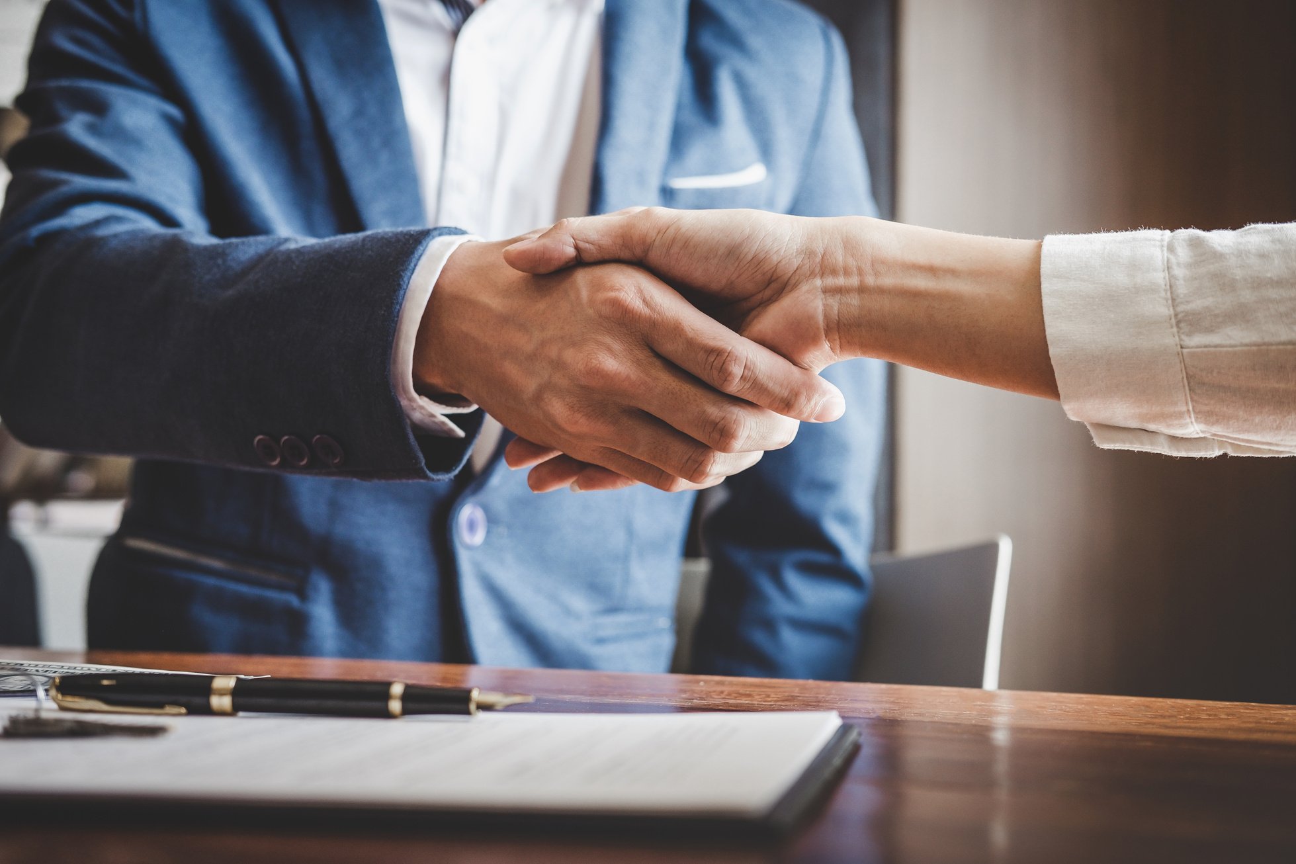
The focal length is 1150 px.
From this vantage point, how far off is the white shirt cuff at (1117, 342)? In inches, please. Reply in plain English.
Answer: The depth is 18.7 inches.
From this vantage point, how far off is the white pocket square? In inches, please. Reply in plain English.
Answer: Approximately 31.1 inches.
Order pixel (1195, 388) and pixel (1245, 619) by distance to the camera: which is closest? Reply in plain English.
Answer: Pixel (1195, 388).
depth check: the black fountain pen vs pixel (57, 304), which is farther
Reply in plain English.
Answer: Farther: pixel (57, 304)
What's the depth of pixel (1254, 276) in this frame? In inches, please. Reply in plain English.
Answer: Estimated at 17.8 inches.
